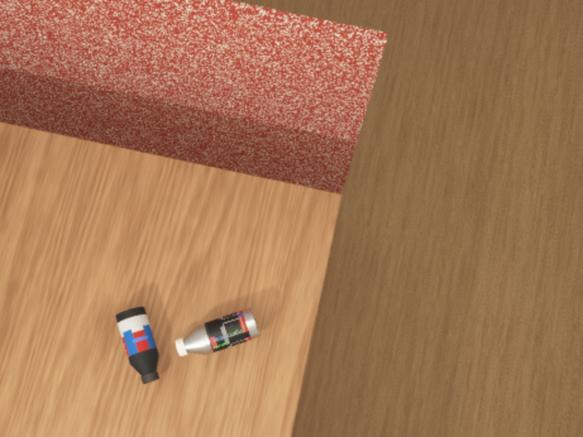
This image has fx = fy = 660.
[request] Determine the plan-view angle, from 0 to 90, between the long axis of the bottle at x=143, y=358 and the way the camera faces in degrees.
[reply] about 21 deg
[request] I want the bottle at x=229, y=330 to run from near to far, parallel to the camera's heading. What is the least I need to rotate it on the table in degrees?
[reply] about 69 deg
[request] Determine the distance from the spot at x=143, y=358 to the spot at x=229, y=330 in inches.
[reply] about 6 inches
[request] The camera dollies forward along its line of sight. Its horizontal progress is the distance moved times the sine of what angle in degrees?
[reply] about 14 deg
